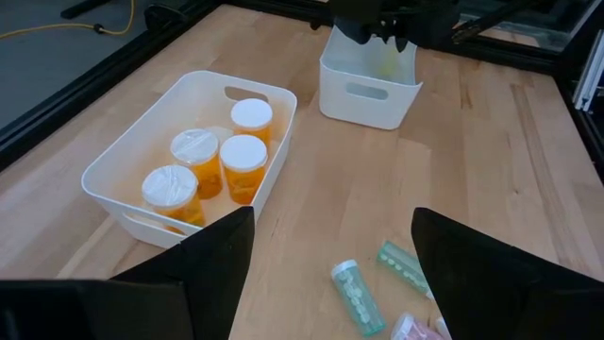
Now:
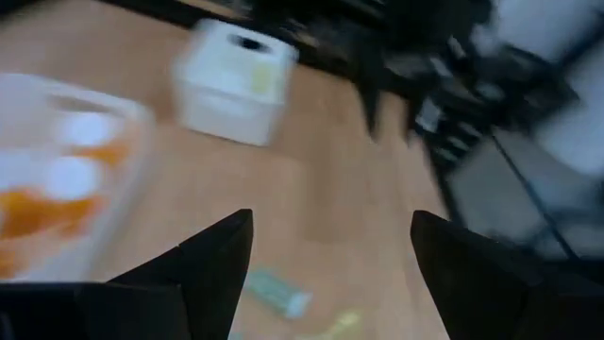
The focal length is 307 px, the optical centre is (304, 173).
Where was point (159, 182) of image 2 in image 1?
[301, 163]
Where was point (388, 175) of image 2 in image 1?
[534, 166]
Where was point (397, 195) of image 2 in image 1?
[547, 189]
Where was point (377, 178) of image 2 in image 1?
[520, 169]
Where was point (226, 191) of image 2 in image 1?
[360, 174]
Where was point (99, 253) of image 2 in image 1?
[259, 219]
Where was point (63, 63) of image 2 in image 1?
[222, 65]
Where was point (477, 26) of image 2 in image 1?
out of view
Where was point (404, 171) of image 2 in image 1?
[555, 162]
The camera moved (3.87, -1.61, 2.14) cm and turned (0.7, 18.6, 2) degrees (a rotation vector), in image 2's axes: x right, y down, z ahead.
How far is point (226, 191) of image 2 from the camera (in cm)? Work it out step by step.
In image 1: (360, 174)
Lens distortion: small
Corrected for the turn = (360, 174) rotated by (-0.7, -18.6, -2) degrees = (260, 178)
Parallax in x = 260 - 226 = 34 px
Pixels from centre = 260 - 304 = -44 px
Depth = (focal length * move right - pixels from centre * move ahead) / parallax = (307 * 3.87 - (-44) * 2.14) / 34 = (1188.09 - (-94.16)) / 34 = 1282.25 / 34 = 37.7 cm
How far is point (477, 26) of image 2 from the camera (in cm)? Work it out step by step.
In image 1: out of view, so can't triangulate
Depth: about 24.9 cm
